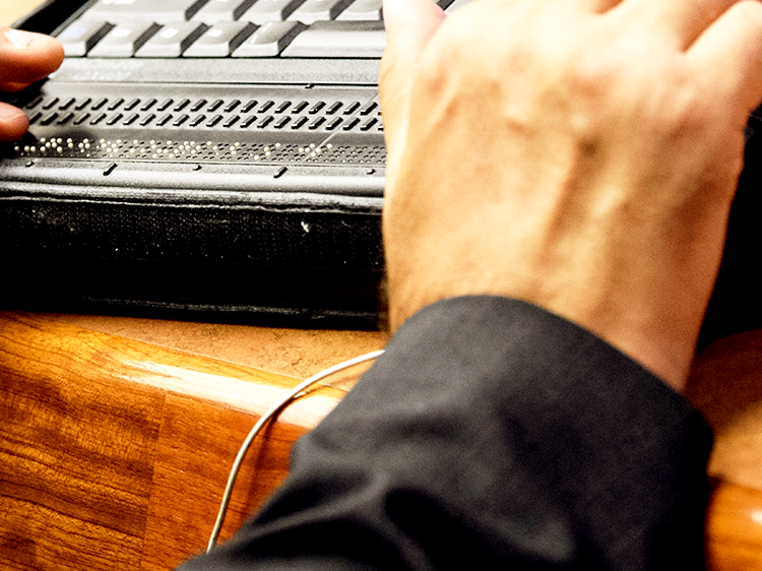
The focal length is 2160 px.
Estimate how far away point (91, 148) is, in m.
0.55
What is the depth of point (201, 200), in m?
0.52
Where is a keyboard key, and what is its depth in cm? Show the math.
Position in the image: (147, 5)
Opposite edges: (88, 12), (206, 1)
Apparent span = sqrt((206 - 88)**2 + (12 - 1)**2) = 119 px
Actual span ~ 3.3 cm
Distance from the camera = focal length * actual span / apparent span = 2160 * 3.3 / 119 = 59.9 cm
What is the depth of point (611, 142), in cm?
46.6
